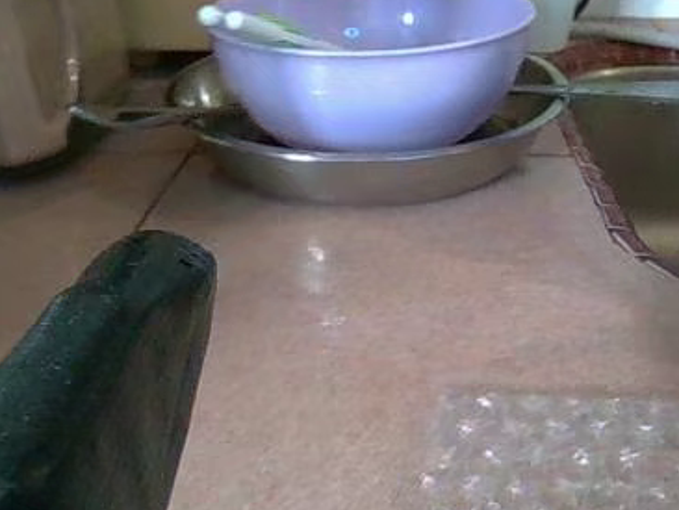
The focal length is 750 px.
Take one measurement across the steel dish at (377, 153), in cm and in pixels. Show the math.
Actual span ≈ 13.2 cm
Opposite edges: (211, 161), (530, 147)
Span in the image = √((530 - 211)² + (161 - 147)²) = 319 px
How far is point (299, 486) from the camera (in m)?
0.183
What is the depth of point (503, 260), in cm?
27.1
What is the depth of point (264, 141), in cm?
32.1
